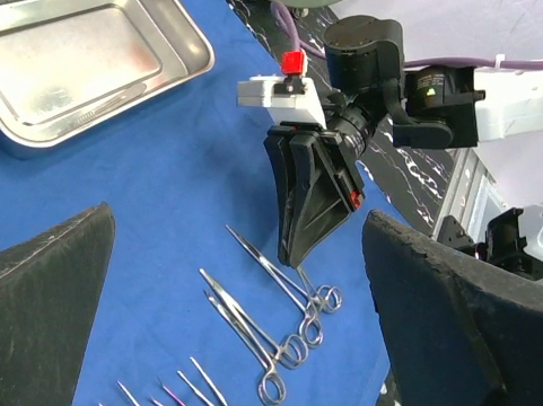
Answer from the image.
Along the tool axis, the blue cloth located at (178,166) sits beyond the tool tip by 203 mm.
Along the tool axis, the tray located at (66,42) sits beyond the tool tip by 285 mm.
The horizontal offset in the image from the tool tip to the blue cloth located at (178,166) is 61 mm to the left.
The sideways correction needed to align the end effector with the tray located at (66,42) is 171 mm to the left.
